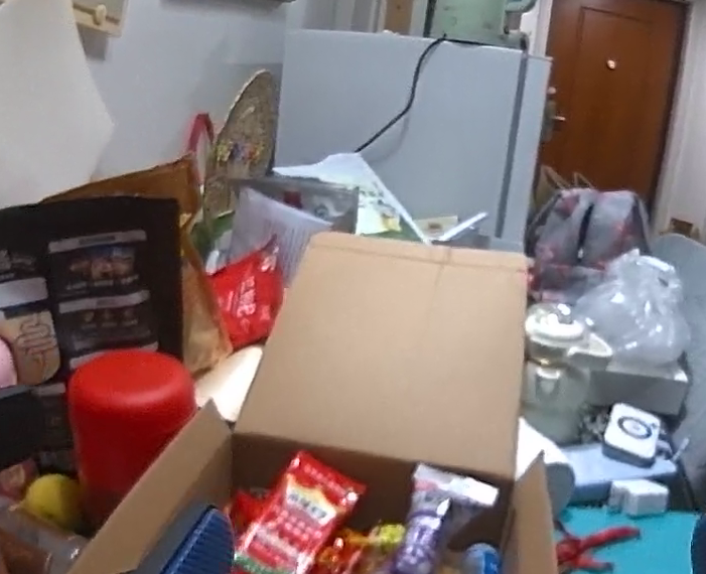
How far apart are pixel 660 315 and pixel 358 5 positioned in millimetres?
1305

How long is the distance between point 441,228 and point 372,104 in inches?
10.47

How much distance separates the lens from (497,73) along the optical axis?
3.461 feet

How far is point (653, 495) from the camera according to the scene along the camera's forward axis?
0.510m

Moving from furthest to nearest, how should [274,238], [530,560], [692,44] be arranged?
[692,44] > [274,238] > [530,560]

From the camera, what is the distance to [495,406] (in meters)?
0.490

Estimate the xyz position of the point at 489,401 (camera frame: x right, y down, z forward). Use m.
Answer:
(0.111, 0.094, 0.494)

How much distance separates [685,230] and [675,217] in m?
0.199

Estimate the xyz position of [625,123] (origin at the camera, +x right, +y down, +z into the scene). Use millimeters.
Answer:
(1690, -1071, 3568)

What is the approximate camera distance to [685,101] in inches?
128.76

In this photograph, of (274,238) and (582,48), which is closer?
(274,238)

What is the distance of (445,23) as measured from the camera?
1.059 metres

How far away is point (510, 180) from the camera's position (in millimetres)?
1117

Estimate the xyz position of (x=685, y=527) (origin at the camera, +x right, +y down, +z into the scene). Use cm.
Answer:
(31.1, 22.9, 49.7)

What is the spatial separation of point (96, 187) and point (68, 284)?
0.269ft

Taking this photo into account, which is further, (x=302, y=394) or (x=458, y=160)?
(x=458, y=160)

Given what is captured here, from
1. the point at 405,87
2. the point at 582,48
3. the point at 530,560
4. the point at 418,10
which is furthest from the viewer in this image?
the point at 582,48

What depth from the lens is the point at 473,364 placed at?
1.707 feet

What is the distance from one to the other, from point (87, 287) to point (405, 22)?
37.71 inches

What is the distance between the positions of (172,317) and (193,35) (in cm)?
59.8

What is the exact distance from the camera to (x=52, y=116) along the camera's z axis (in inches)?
23.63

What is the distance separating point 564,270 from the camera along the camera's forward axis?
829 millimetres

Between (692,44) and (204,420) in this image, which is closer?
(204,420)
